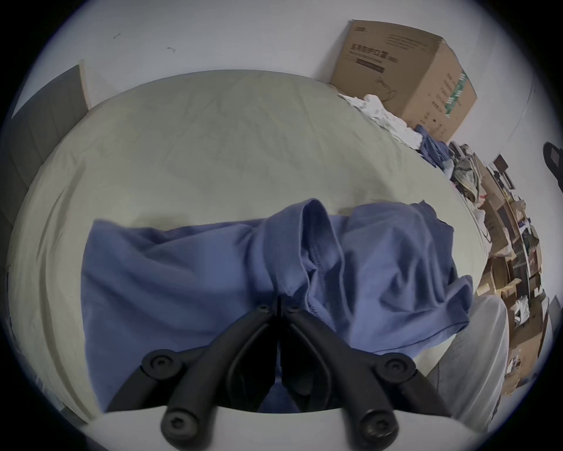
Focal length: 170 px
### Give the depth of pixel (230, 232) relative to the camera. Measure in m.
Maybe 0.137 m.

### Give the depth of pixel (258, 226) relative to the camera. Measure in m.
Maybe 0.149 m.

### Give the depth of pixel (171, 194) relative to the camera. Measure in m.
Maybe 0.155 m.

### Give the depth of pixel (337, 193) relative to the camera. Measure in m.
Maybe 0.201 m.

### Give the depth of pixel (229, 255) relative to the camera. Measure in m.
Maybe 0.129 m.

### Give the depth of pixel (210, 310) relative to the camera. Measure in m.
Maybe 0.113 m.

